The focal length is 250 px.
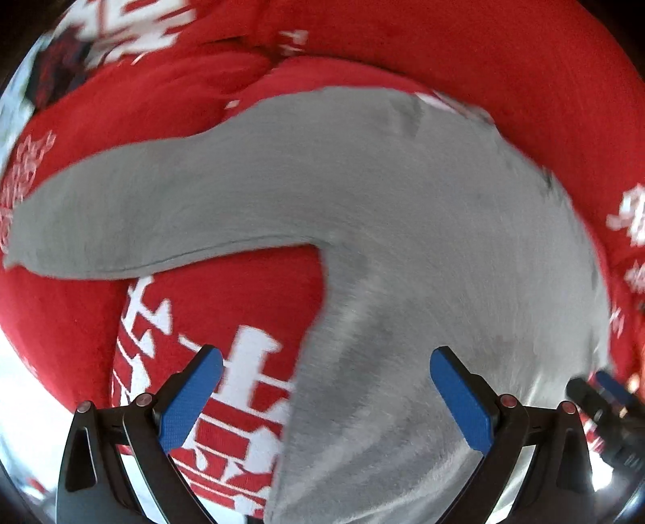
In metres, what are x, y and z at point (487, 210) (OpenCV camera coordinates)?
(0.116, -0.045, 0.144)

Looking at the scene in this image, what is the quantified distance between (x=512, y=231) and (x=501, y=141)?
110 mm

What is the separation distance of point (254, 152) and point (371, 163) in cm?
7.7

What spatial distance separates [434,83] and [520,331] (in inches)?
10.15

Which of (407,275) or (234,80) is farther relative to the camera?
(234,80)

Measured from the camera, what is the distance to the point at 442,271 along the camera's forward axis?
5.16 inches

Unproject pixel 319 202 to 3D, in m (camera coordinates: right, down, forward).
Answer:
(-0.003, -0.041, 0.138)

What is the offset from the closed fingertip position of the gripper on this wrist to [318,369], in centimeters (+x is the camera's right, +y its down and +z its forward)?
(-0.3, 1.5, -0.8)

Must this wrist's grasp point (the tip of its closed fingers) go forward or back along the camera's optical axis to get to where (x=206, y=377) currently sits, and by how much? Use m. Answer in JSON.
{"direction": "back", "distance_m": 0.042}

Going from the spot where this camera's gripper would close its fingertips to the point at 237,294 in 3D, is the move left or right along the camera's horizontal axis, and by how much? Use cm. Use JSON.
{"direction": "left", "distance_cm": 4.8}

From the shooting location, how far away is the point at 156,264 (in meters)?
0.133

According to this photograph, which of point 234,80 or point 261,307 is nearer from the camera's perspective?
point 261,307

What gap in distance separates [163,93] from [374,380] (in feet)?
1.003

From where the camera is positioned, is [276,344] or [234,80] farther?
[234,80]

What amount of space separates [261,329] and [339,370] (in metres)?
0.047

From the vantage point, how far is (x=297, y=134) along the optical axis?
0.148 m

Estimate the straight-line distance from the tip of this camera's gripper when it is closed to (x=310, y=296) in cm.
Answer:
2.4

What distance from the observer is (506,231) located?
0.143m

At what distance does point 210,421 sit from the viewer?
116 millimetres

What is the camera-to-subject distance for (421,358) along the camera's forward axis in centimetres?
12.3

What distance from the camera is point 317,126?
0.151m

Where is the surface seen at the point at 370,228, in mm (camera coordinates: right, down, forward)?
(26, -26, 138)

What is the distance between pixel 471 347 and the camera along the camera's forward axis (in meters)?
0.123

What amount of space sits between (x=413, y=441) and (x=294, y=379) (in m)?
0.079

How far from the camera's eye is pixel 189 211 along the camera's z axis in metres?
0.137
